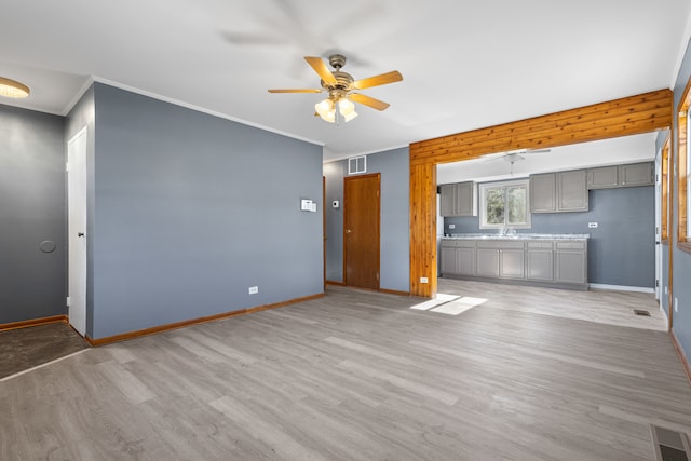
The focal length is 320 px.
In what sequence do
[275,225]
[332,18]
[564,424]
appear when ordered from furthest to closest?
[275,225] > [332,18] > [564,424]

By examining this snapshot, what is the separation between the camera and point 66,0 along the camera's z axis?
210 cm

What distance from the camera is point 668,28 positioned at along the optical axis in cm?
240

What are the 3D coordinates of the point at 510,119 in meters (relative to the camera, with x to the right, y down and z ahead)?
(2.17, -1.46, 4.25)

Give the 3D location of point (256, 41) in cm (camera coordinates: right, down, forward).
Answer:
(-70, -149, 254)

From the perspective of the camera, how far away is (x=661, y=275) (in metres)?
4.61

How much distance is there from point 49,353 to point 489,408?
373cm

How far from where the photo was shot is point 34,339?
3.34m

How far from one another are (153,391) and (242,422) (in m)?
0.82

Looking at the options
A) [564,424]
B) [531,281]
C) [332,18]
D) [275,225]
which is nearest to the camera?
[564,424]

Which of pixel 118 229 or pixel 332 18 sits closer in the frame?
pixel 332 18

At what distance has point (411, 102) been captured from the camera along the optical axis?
3721 millimetres

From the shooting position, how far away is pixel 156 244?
139 inches

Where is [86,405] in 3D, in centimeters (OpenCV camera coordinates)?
(-165, 112, 206)

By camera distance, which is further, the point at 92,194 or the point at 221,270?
the point at 221,270

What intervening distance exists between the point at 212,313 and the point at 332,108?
2854 millimetres

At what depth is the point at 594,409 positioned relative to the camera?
1.98m

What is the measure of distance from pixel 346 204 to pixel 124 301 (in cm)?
404

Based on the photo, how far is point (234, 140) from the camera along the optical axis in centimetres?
429

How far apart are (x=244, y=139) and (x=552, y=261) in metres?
6.04

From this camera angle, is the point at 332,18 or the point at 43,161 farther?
the point at 43,161

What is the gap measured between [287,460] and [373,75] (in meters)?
3.06

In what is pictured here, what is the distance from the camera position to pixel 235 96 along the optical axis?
3586 mm
